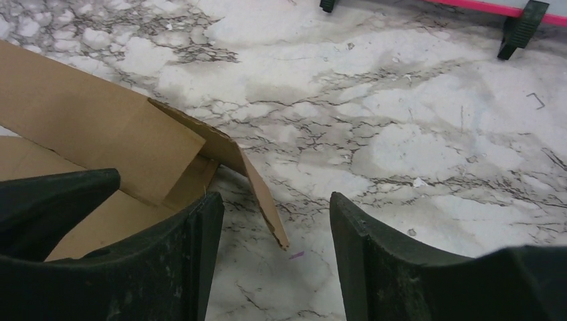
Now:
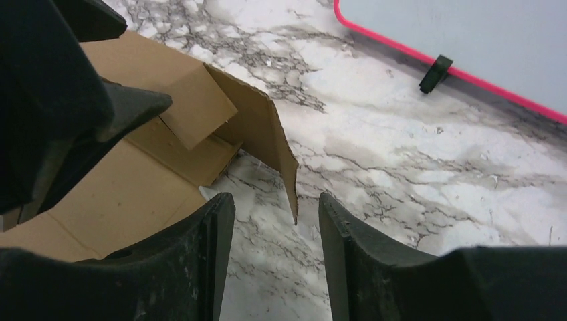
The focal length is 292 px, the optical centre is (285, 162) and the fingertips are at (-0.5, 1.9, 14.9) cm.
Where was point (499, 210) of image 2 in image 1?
[416, 105]
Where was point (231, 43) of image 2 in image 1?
[123, 16]
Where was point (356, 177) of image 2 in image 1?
[282, 116]
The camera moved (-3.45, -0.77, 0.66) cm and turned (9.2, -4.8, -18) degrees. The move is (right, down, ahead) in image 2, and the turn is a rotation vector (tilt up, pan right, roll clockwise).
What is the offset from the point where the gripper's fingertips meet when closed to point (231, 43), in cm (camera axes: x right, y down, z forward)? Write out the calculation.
In image 1: (123, 16)
Lens distortion: small
With the camera's turn undone = (123, 16) rotated by (-9.2, 4.8, 18) degrees = (203, 40)
Shift in x = 203 - 231 = -28 px
Pixels from centre = 203 - 285 = -82 px
Depth = (focal length * move right - pixels from centre * move ahead) / shift = (292 * (-3.45) - (-82) * 0.66) / (-28) = (-1007.4 - (-54.12)) / (-28) = -953.28 / (-28) = 34.0 cm
Right of the camera = (x - centre x) * depth / focal length = (231 - 285) * 34.0 / 292 = -6.3 cm
Down from the camera = (y - centre y) * depth / focal length = (43 - 162) * 34.0 / 292 = -13.9 cm
From the fingertips = (right, down, depth) - fingertips = (-6.3, -13.9, 34.0) - (-0.5, 1.9, 14.9) = (-5.8, -15.8, 19.1) cm
Is that point where the fingertips would close? no
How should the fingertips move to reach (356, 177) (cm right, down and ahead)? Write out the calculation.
In image 1: (282, 116)
Lens distortion: small
With the camera's turn undone = (282, 116) rotated by (-9.2, 4.8, 18) degrees = (313, 168)
Shift in x = 313 - 356 = -43 px
Pixels from centre = 313 - 285 = 28 px
Depth = (focal length * move right - pixels from centre * move ahead) / shift = (292 * (-3.45) - 28 * 0.66) / (-43) = (-1007.4 - 18.48) / (-43) = -1025.88 / (-43) = 23.9 cm
Right of the camera = (x - centre x) * depth / focal length = (356 - 285) * 23.9 / 292 = 5.8 cm
Down from the camera = (y - centre y) * depth / focal length = (177 - 162) * 23.9 / 292 = 1.2 cm
From the fingertips = (right, down, depth) - fingertips = (5.8, 1.2, 23.9) - (-0.5, 1.9, 14.9) = (6.3, -0.7, 9.0) cm
Is that point where the fingertips would close? no
